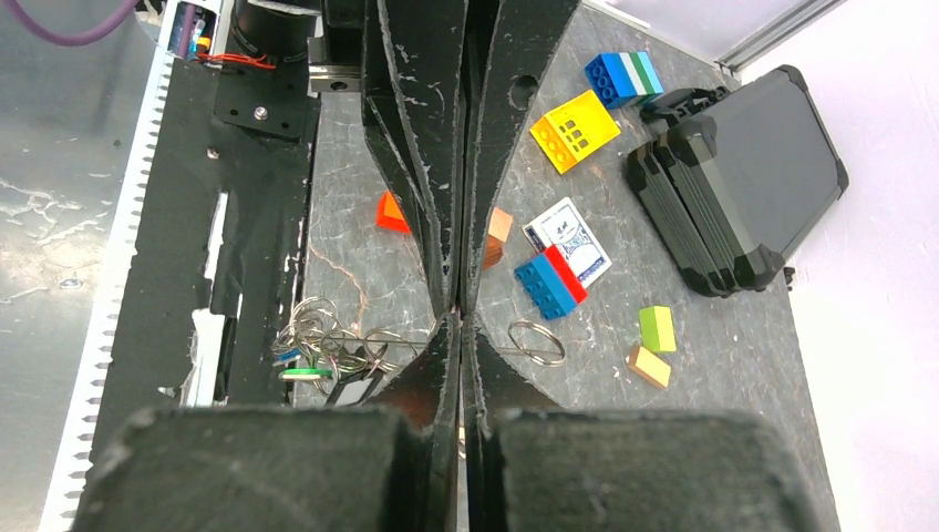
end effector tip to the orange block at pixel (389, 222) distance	289 mm
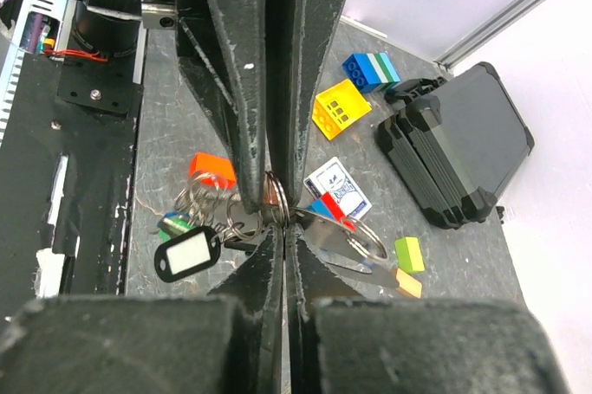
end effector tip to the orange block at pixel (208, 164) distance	289 mm
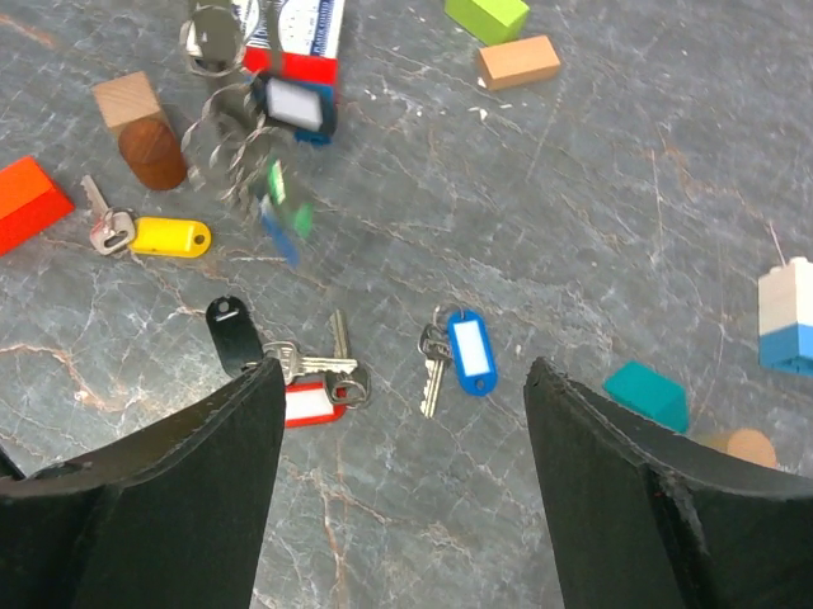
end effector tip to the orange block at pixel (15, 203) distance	255 mm
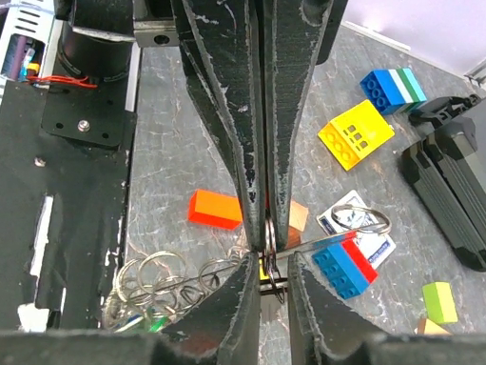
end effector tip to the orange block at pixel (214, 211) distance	265 mm
